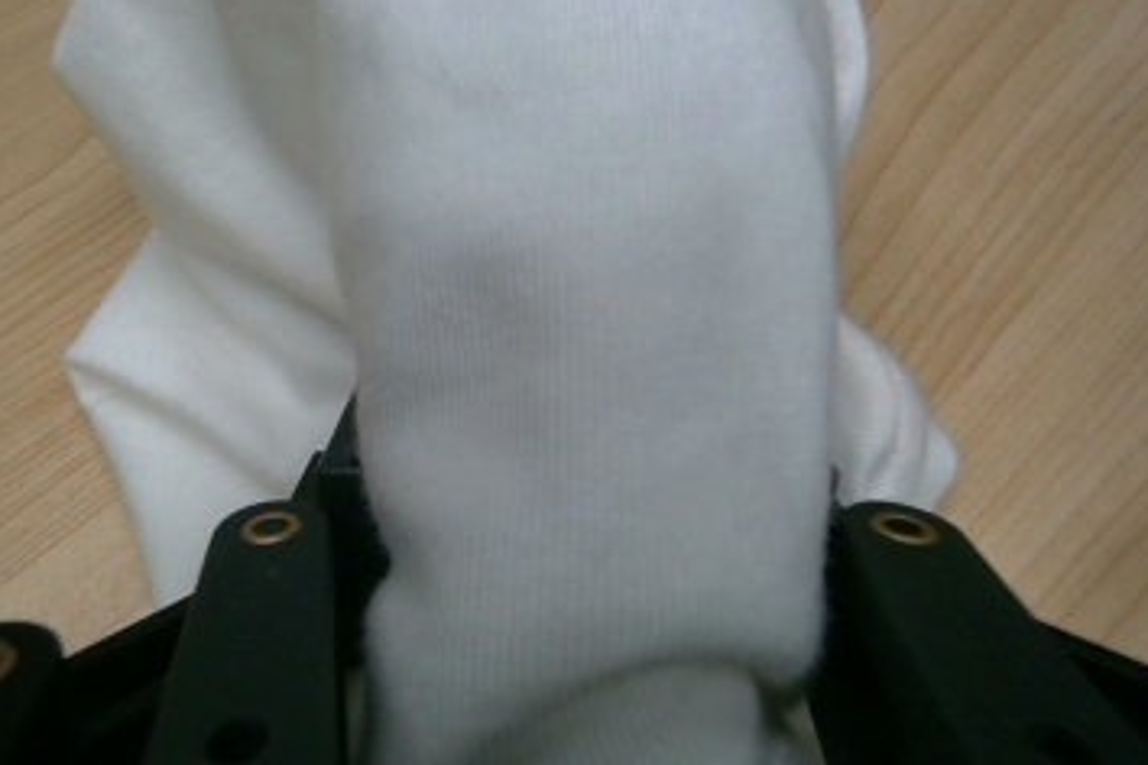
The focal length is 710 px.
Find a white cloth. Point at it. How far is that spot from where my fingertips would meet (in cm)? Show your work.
Where the fingertips would meet: at (537, 423), depth ≈ 11.4 cm
White cloth: at (494, 183), depth ≈ 6.0 cm
Forward = object depth - fingertip depth = 6.0 - 11.4 = -5.4 cm
Right of the fingertips ≈ -0.8 cm
Down from the fingertips ≈ -2.4 cm
Distance = √(forward² + right² + down²) = √((-5.4)² + (-0.8)² + (-2.4)²) = 6.0 cm
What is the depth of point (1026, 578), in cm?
10.7
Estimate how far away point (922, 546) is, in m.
0.072
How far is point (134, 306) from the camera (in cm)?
12.2
